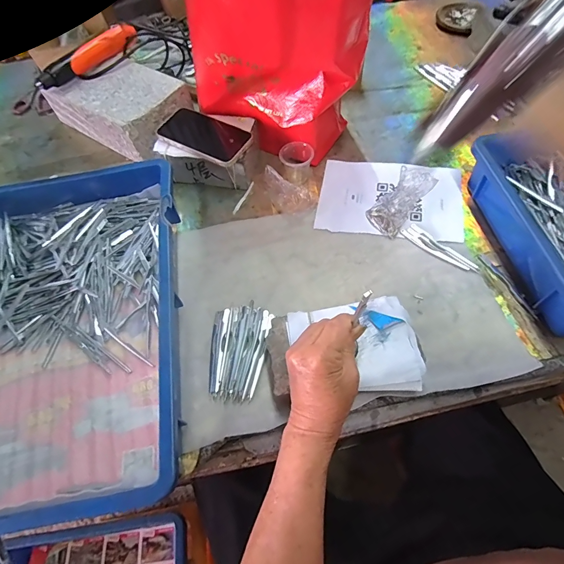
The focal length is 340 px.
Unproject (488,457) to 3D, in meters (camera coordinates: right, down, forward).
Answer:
(0.251, 0.214, 0.417)

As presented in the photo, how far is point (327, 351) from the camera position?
284 mm

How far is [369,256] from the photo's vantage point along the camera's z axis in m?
0.47

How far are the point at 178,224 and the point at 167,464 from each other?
336mm

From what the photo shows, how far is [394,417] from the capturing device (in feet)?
1.25

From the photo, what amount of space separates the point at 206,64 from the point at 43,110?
42.3cm

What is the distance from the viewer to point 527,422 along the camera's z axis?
82.5 centimetres

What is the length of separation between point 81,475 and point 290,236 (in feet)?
1.24

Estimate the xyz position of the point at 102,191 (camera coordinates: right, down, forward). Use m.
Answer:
(-0.267, -0.134, 0.508)

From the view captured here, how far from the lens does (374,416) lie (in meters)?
0.38

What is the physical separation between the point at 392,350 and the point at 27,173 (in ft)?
2.17

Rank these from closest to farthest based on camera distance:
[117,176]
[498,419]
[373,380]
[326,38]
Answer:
[373,380] < [326,38] < [498,419] < [117,176]

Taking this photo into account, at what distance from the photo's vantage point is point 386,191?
526 mm

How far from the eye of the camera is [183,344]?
1.401 feet

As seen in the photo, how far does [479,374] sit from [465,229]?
20.4cm

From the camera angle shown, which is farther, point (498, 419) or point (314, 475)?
point (498, 419)

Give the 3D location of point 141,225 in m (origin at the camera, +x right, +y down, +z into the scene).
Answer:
(-0.208, -0.083, 0.503)

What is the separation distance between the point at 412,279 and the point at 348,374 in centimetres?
21.6

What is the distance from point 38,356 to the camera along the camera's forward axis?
0.42 metres

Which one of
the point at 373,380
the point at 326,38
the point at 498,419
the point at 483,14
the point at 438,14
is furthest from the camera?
the point at 438,14

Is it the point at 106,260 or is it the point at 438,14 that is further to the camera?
the point at 438,14

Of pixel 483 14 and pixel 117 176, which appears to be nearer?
pixel 117 176

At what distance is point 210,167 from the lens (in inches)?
20.65
